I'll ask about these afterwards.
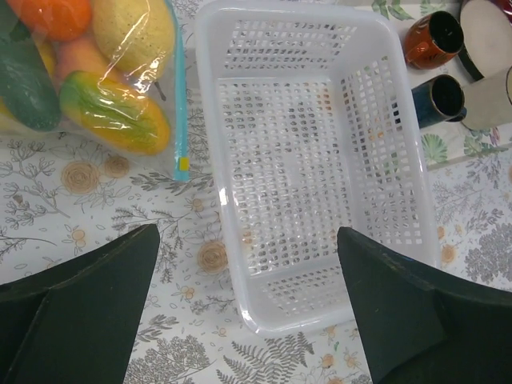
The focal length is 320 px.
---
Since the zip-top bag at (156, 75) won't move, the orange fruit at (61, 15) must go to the right in the image to meet it.
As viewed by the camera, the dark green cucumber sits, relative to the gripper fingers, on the left.
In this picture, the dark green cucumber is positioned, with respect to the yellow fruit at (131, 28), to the left.
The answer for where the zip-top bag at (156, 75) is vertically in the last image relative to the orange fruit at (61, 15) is down.
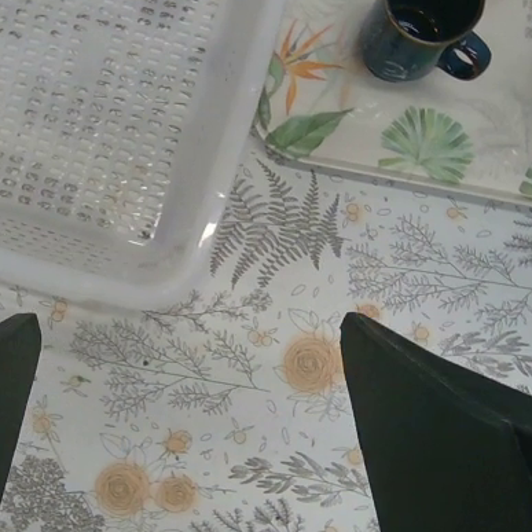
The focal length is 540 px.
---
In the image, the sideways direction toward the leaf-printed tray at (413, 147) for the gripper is right.
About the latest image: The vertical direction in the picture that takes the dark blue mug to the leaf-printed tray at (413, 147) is down.
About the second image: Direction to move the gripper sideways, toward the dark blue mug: right.
